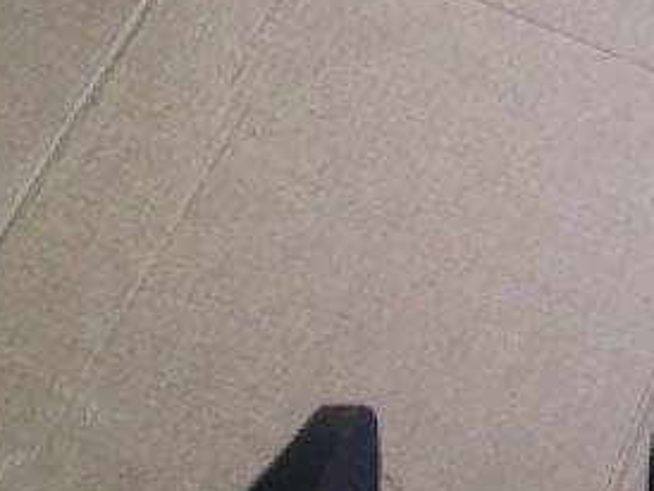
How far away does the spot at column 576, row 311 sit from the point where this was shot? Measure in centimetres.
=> 32.0cm.
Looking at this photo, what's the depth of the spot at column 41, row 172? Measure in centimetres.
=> 35.8cm.
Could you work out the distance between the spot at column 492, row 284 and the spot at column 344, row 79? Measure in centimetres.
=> 7.9cm.
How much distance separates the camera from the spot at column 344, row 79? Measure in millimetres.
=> 356mm.
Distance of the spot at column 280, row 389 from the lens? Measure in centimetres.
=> 32.5cm.
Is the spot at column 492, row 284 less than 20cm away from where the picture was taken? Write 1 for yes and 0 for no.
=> 0
